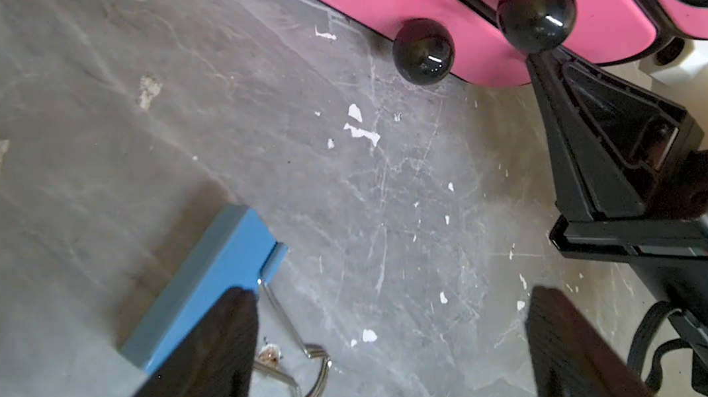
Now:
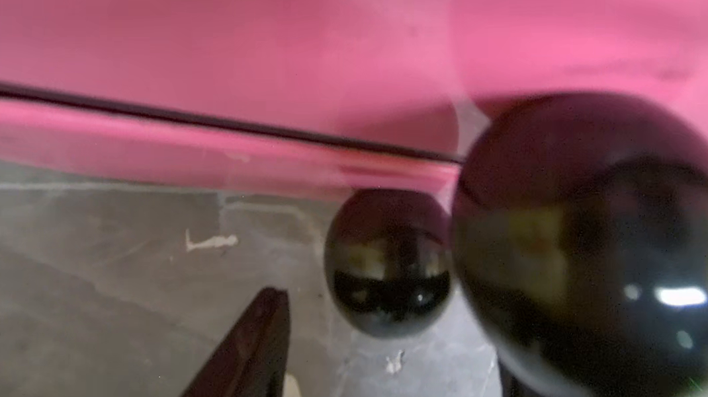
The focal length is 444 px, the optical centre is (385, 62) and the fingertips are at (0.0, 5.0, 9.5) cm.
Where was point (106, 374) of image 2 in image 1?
[286, 79]
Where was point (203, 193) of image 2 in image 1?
[322, 10]
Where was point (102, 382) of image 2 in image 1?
[285, 82]
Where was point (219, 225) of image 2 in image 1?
[328, 28]
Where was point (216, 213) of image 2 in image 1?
[327, 22]
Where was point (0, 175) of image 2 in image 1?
out of view
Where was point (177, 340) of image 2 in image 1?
[313, 75]
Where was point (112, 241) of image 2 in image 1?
[285, 19]
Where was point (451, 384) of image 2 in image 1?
[418, 134]
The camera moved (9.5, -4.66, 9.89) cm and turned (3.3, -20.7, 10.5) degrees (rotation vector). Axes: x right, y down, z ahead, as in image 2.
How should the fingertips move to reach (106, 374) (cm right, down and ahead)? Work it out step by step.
Same point in image 1: (286, 79)
Lens distortion: small
Corrected for the turn = (286, 79) rotated by (-3.3, 20.7, -10.5) degrees = (455, 107)
Shift in x = 455 − 106 = 349 px
Pixels from centre = 455 − 385 = 70 px
Depth = (focal length × move right − pixels from centre × move ahead) / shift = (444 × 9.5 − 70 × 9.89) / 349 = (4218 − 692.3) / 349 = 3525.7 / 349 = 10.1 cm
Right of the camera ≈ -6.4 cm
Down from the camera ≈ 6.7 cm
Offset = (right, down, depth) − fingertips = (-6.4, 6.7, 10.1) − (0.0, 5.0, 9.5) = (-6.4, 1.7, 0.6) cm
Would the fingertips close on that exact spot? no
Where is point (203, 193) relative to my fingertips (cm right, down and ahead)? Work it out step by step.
Same point in image 1: (322, 10)
Lens distortion: small
Corrected for the turn = (322, 10) rotated by (-3.3, 20.7, -10.5) degrees = (477, 33)
Shift in x = 477 − 203 = 274 px
Pixels from centre = 477 − 385 = 92 px
Depth = (focal length × move right − pixels from centre × move ahead) / shift = (444 × 9.5 − 92 × 9.89) / 274 = (4218 − 909.88) / 274 = 3308.12 / 274 = 12.1 cm
Right of the camera ≈ -5.0 cm
Down from the camera ≈ 3.4 cm
Offset = (right, down, depth) − fingertips = (-5.0, 3.4, 12.1) − (0.0, 5.0, 9.5) = (-5.0, -1.6, 2.6) cm
Would the fingertips close on that exact spot? no
